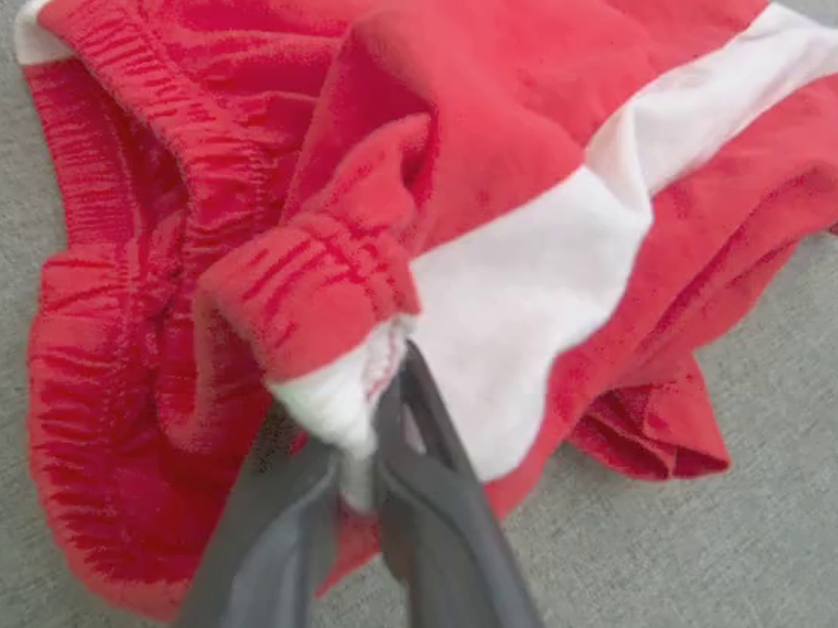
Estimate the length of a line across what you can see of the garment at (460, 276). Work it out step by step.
Physical size ≈ 16.8 cm
Opposite edges: (40, 290), (782, 266)
Size in pixels = √((782 − 40)² + (290 − 266)²) = 742 px
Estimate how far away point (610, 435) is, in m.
0.18
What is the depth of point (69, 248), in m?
0.16
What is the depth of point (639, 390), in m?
0.17
